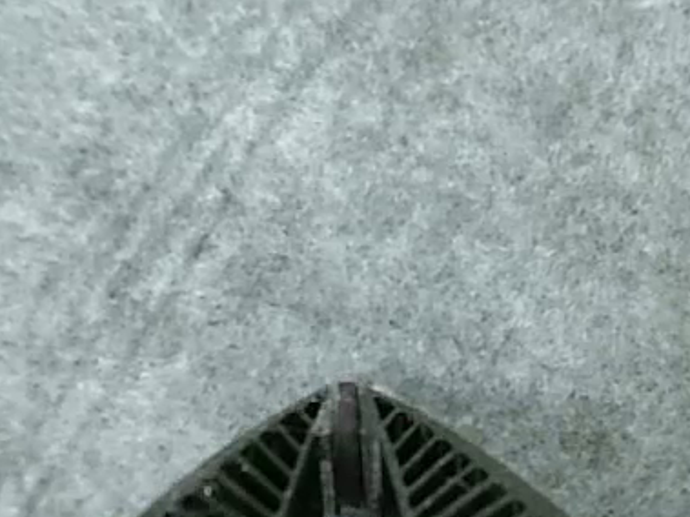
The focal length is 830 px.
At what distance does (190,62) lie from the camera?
0.13 metres

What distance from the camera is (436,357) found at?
0.13 m

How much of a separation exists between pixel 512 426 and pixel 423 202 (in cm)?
3.8

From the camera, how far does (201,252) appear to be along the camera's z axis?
0.13m

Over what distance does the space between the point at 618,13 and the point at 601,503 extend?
78mm

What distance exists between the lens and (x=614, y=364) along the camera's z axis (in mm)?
128

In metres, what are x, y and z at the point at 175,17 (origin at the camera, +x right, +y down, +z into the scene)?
(-0.027, -0.038, 0.134)

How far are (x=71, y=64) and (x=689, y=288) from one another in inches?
4.10

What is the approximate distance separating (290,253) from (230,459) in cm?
3.6

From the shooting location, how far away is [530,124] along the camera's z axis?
0.13 metres

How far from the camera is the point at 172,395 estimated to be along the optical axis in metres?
0.13

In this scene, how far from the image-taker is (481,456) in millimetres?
104

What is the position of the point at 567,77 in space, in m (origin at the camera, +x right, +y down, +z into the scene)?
(0.036, -0.029, 0.132)

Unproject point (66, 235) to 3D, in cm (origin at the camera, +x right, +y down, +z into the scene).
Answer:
(-4.3, -0.4, 13.3)

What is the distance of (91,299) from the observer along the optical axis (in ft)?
0.43

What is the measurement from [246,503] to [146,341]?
0.127 feet

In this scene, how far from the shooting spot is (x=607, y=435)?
0.13 meters

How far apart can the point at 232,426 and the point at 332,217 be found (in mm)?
36
